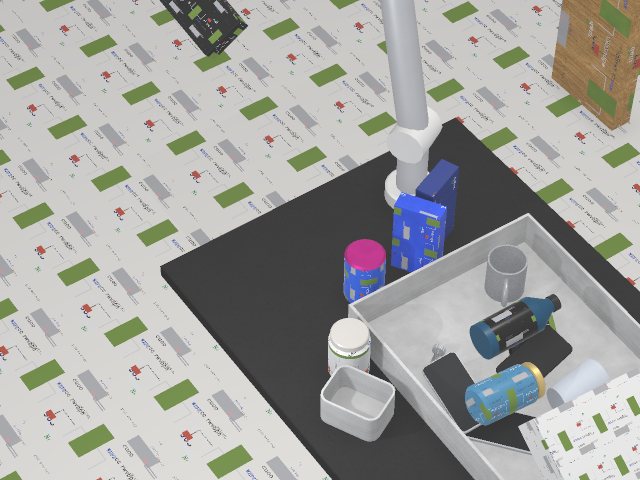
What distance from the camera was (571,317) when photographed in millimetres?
3250

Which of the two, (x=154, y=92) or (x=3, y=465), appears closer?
(x=3, y=465)

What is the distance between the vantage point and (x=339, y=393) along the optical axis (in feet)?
10.282

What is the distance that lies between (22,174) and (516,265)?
4.968ft

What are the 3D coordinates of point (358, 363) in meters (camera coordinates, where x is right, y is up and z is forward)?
(0.066, -0.212, 3.107)

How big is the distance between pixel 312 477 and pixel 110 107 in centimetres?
121.0

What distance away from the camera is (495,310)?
326.0 centimetres

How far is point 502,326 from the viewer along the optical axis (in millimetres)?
3100

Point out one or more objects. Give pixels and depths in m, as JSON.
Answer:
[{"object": "bottle", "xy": [512, 325], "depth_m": 3.105}, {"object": "phone", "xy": [539, 352], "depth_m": 3.145}]

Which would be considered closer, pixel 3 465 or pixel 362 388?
pixel 362 388

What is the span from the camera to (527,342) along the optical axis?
3.151 m

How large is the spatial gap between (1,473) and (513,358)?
1219mm

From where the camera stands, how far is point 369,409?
311.2 cm

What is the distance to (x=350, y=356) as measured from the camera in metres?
3.087

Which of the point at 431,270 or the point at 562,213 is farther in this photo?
the point at 562,213

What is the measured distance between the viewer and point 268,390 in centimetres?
314.1

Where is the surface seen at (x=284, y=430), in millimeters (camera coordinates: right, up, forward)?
(-76, -406, 3845)

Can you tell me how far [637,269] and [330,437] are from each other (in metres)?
1.317
